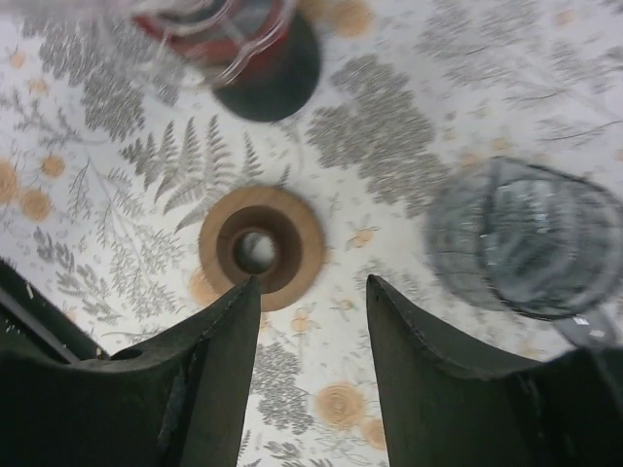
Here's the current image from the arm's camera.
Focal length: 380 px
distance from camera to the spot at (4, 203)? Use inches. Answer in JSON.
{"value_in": 13.3}
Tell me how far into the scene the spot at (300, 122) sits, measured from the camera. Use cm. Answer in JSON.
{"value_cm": 29.8}
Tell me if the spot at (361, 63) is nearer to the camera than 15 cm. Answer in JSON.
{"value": false}
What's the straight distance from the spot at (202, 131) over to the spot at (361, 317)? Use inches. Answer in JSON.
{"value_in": 7.8}
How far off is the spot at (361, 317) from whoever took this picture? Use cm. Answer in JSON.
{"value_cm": 30.8}
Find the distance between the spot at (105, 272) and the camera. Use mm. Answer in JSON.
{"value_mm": 332}
